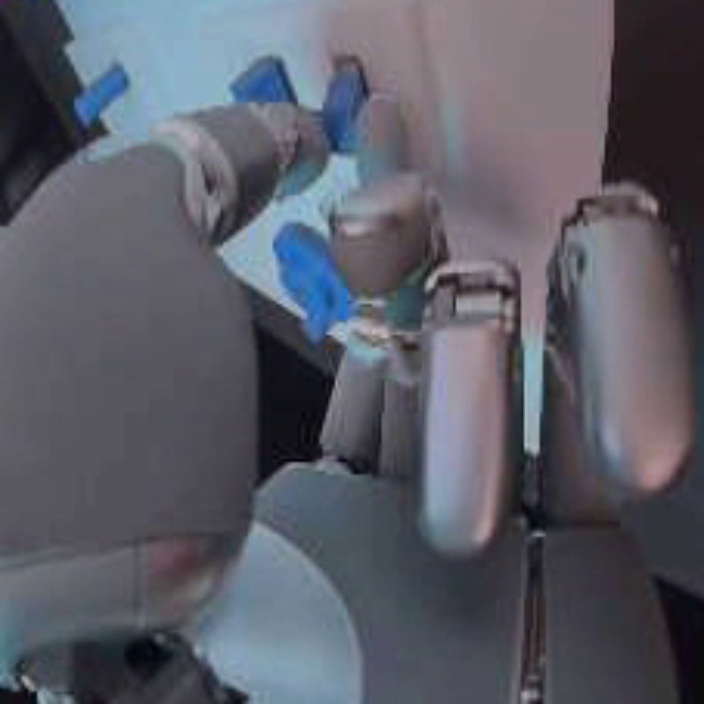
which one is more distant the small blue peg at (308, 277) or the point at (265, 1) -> The small blue peg at (308, 277) sits farther back.
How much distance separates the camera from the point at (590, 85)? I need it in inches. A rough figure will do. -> I'd say 3 in.
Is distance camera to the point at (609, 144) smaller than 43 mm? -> Nope.
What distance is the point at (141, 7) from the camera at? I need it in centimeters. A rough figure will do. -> Close to 17 cm.
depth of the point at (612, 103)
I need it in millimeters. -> About 86 mm from the camera.
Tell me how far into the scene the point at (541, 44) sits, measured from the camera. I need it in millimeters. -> I'd say 87 mm.
